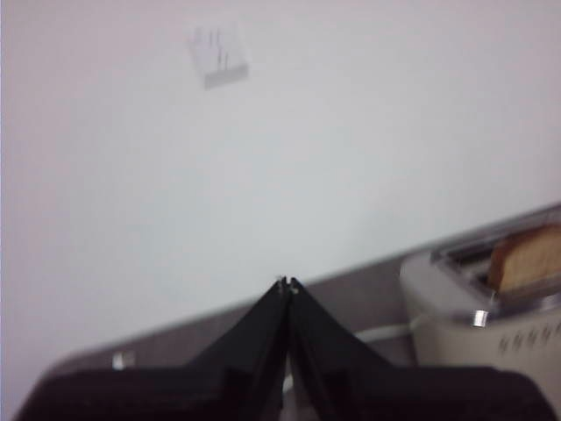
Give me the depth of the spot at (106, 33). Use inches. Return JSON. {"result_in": 26.6}
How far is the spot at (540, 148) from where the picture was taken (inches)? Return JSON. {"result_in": 33.7}
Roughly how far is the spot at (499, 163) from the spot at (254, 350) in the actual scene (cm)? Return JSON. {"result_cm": 90.5}
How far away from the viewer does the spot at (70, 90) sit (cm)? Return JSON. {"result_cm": 69.3}
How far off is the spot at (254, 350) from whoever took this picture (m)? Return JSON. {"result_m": 0.085}
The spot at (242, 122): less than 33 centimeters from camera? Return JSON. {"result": false}
